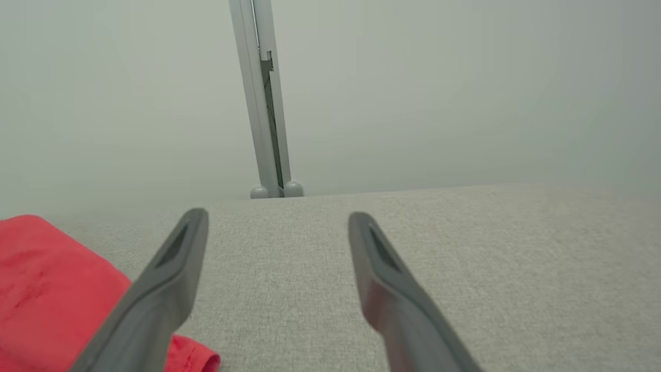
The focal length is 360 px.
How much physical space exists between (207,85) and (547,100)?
601 millimetres

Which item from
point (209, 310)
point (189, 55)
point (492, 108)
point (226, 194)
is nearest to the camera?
point (209, 310)

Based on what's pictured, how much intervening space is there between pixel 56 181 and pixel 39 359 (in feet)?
2.314

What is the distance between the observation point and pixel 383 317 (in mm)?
80

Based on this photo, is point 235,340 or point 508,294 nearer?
point 235,340

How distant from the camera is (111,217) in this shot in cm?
41.1

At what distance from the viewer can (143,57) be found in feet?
2.021

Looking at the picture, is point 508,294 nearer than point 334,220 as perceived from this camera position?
Yes

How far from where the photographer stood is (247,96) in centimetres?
65.4

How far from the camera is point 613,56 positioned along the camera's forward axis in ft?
2.099

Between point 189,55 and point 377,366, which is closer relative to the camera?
point 377,366

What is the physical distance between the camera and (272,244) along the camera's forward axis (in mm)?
334

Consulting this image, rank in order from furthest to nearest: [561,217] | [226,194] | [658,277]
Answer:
[226,194], [561,217], [658,277]

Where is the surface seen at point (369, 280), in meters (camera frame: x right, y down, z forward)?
(0.009, 0.022, 0.085)

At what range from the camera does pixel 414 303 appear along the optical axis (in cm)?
7.6

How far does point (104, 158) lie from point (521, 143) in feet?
2.712

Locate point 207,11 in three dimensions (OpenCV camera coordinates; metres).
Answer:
(-0.207, -0.294, 0.588)

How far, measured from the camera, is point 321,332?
237 mm

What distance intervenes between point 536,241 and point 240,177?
0.540 metres

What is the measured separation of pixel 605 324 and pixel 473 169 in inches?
20.09

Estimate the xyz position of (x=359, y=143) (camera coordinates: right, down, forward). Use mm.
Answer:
(54, -82, 707)

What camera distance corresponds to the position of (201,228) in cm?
9.3

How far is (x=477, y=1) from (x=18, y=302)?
0.698 meters
